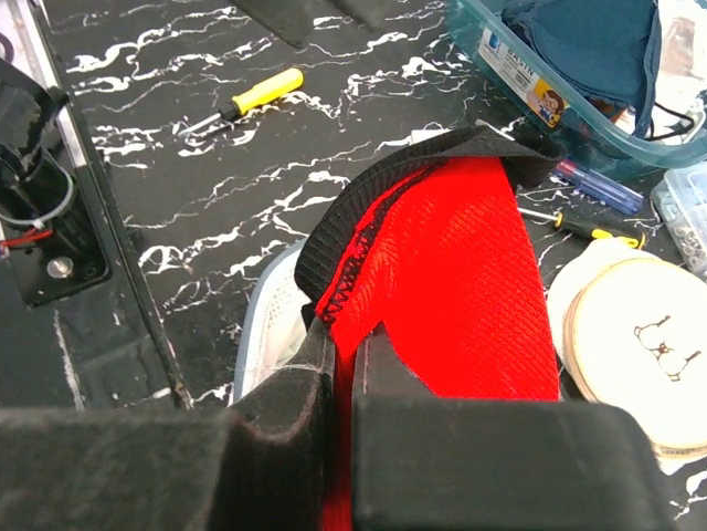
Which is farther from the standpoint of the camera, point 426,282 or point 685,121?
point 685,121

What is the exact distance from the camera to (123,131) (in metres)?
0.49

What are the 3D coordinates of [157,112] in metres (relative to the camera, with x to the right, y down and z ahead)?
(-0.202, -0.158, 0.503)

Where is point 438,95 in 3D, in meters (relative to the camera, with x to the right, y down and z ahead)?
(0.096, -0.193, 0.541)

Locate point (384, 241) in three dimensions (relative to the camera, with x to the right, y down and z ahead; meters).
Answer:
(0.008, -0.006, 0.125)

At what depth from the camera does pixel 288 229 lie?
455 millimetres

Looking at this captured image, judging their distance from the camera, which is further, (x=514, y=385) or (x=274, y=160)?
(x=274, y=160)

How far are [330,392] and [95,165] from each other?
470mm

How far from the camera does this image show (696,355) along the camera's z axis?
398 millimetres

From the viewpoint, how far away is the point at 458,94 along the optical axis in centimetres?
54.4

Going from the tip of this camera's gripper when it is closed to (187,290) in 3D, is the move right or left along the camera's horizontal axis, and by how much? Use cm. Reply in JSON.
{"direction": "left", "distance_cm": 14.3}

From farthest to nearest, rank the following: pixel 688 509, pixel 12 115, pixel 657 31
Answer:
pixel 657 31, pixel 688 509, pixel 12 115

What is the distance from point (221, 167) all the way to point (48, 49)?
0.811 ft

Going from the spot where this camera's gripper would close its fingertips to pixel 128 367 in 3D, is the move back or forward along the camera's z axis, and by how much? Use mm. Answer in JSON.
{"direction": "forward", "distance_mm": 244}

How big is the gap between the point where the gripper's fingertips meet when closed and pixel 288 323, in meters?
0.18

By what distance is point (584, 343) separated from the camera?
40.0cm

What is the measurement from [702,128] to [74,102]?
0.64 m

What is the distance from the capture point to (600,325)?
1.340 feet

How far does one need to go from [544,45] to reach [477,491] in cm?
54.3

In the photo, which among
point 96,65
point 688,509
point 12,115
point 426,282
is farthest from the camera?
point 96,65

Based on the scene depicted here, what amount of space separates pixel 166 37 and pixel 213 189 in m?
0.22

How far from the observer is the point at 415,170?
13.7 centimetres

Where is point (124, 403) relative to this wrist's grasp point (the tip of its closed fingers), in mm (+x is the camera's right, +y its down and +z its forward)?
(-179, 89, 232)

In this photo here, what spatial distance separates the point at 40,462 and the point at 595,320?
1.462 feet

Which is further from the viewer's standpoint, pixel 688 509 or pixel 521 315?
pixel 688 509

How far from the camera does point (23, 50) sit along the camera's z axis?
1.725 ft

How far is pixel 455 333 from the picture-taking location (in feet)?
0.44
